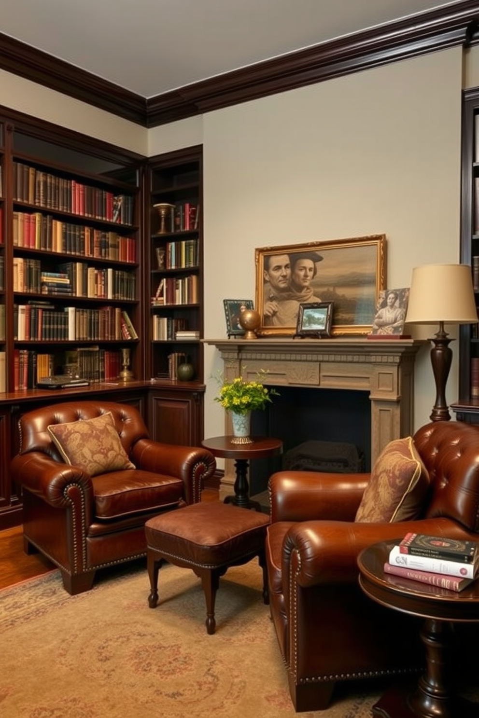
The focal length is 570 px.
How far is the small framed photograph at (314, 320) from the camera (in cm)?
402.0
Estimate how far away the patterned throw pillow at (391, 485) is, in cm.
201.2
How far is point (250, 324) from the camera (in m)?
4.238
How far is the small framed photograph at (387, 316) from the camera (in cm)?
363.7
